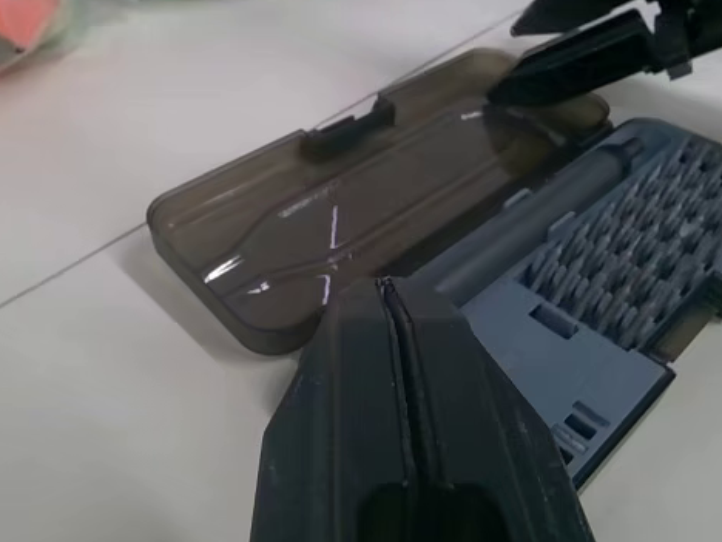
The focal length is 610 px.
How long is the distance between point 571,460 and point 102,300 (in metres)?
0.159

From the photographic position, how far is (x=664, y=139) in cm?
25.0

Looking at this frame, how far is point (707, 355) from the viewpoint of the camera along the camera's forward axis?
0.196 m

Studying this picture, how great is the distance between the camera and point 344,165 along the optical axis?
10.09 inches

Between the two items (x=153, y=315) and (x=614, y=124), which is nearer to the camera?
(x=153, y=315)

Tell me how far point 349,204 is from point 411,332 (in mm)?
169

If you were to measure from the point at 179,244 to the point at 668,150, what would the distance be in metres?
0.194

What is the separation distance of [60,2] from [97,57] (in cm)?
3.8

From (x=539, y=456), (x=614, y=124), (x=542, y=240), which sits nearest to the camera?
(x=539, y=456)

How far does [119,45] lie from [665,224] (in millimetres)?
319

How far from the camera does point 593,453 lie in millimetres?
158

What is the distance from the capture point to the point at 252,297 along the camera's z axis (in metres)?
0.205

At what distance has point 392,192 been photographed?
24.6 centimetres

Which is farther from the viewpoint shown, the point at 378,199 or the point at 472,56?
the point at 472,56

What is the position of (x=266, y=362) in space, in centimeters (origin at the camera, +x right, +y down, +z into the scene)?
(-3.1, 2.9, 19.4)

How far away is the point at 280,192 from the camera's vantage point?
9.56 inches

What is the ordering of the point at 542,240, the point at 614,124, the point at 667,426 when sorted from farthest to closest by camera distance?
1. the point at 614,124
2. the point at 542,240
3. the point at 667,426

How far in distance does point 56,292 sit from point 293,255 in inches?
3.45

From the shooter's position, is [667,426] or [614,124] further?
[614,124]

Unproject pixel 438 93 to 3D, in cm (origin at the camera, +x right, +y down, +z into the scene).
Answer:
(3.8, -8.7, 29.8)

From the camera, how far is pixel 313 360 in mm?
74

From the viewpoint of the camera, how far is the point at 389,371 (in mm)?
70

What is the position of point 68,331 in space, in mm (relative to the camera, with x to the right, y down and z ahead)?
(-100, 21, 202)
